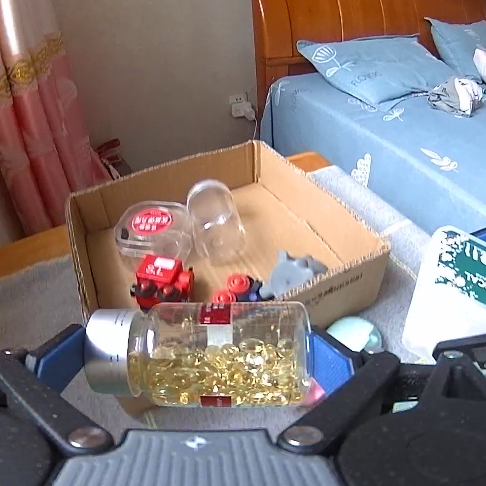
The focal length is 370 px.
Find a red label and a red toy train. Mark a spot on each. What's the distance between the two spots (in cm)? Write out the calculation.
Red label: pixel (149, 221), depth ~ 37.8 cm
Red toy train: pixel (162, 279), depth ~ 32.3 cm
Difference across the image ~ 5.8 cm
Depth difference = 37.8 - 32.3 = 5.5 cm
Distance = sqrt(difference across the image**2 + depth difference**2) = sqrt(5.8**2 + 5.5**2) = 8.0 cm
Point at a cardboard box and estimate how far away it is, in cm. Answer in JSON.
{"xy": [286, 212], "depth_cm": 43.2}
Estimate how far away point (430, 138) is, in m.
0.822
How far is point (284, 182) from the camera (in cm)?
42.7
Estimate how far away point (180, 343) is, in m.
0.127
